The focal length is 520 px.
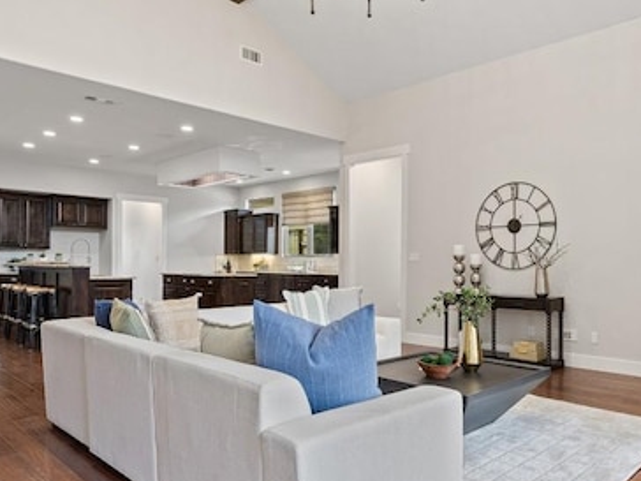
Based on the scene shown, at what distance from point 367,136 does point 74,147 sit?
443 centimetres

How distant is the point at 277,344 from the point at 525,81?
4621mm

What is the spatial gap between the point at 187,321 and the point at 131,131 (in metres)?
4.58

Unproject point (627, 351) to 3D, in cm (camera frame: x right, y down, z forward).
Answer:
(288, 104, 455)

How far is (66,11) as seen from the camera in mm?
4944

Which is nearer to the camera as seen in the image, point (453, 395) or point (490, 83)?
point (453, 395)

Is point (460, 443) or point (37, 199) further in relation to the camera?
point (37, 199)

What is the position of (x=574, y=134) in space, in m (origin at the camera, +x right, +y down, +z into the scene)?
(2.55, -1.05, 5.00)

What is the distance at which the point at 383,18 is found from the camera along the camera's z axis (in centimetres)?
565

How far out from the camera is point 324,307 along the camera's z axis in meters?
4.37

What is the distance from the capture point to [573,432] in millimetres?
3065

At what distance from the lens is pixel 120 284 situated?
784 centimetres

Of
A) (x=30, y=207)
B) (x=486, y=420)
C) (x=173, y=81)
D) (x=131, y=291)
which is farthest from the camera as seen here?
(x=30, y=207)

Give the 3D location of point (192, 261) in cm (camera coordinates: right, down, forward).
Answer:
(-263, 47, 1146)

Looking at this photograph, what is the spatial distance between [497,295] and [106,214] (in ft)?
26.1

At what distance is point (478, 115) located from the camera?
5.85 m

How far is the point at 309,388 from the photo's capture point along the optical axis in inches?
77.7

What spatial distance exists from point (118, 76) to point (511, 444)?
4631 mm

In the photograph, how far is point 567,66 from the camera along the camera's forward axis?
508 cm

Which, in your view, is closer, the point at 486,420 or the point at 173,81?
the point at 486,420

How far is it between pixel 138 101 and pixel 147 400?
4.04m

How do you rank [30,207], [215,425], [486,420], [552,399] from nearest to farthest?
1. [215,425]
2. [486,420]
3. [552,399]
4. [30,207]

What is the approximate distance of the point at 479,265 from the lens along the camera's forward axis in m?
5.54
